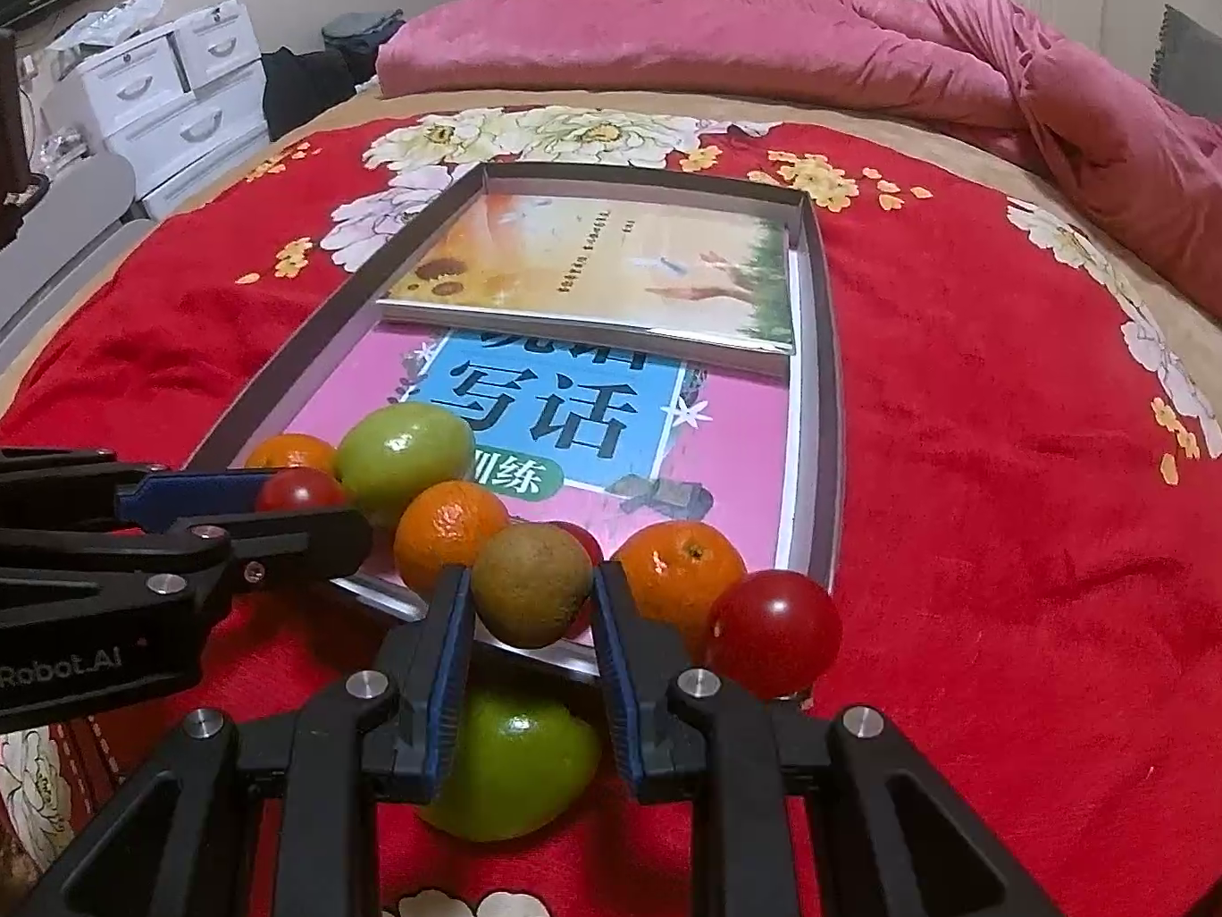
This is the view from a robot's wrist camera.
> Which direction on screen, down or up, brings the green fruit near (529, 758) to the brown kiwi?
up
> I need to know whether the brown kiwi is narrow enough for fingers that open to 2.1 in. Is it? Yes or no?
yes
